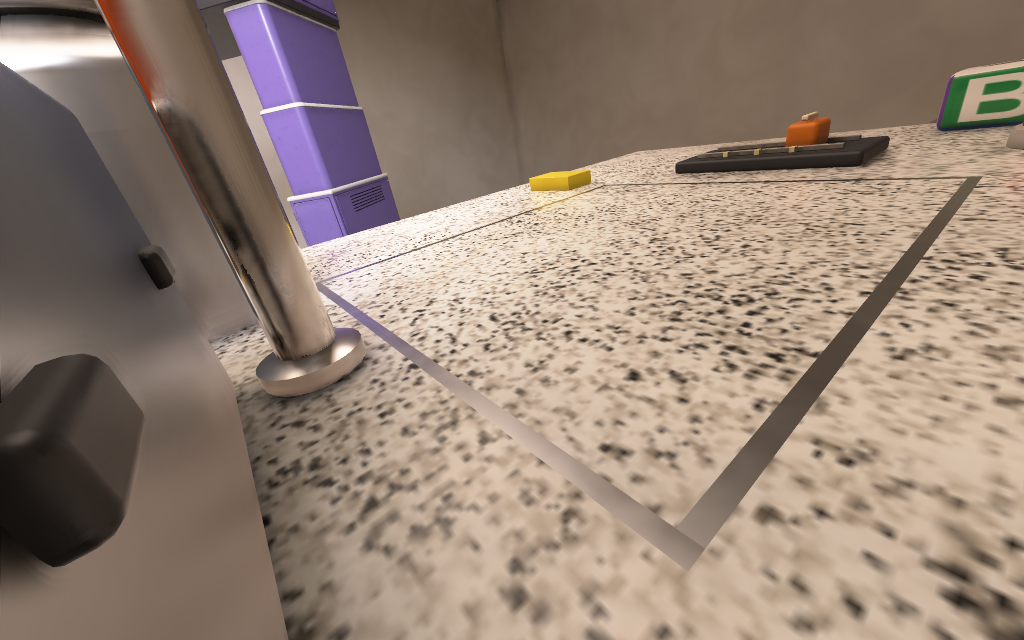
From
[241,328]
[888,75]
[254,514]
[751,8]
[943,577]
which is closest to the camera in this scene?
[943,577]

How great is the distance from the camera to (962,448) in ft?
0.45

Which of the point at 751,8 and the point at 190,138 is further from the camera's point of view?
the point at 751,8

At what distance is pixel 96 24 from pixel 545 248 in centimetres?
43.1

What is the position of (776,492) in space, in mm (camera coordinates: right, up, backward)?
(92, -60, -136)

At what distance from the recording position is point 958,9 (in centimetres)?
210.2

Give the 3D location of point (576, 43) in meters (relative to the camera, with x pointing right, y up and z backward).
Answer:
(0.651, 2.791, -3.919)

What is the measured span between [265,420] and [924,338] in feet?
1.18

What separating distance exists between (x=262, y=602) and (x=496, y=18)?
5.72m

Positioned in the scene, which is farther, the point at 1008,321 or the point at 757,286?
the point at 757,286

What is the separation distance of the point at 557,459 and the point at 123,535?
5.31 inches

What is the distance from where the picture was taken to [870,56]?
7.928 ft

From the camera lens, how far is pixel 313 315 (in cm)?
25.2

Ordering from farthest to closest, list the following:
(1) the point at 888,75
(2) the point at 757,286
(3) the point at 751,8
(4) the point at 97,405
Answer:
(3) the point at 751,8 > (1) the point at 888,75 > (2) the point at 757,286 > (4) the point at 97,405

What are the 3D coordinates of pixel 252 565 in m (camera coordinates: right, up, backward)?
(-0.077, -0.072, -0.115)

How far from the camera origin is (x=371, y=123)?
13.088 ft

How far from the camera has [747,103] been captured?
3.01 m

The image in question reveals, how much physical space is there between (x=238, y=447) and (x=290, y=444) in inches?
1.20

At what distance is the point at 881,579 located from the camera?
0.11 metres

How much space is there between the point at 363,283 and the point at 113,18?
29.4 centimetres

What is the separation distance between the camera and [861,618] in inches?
3.97

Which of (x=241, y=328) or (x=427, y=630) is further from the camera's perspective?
(x=241, y=328)

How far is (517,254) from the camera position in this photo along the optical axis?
451 millimetres
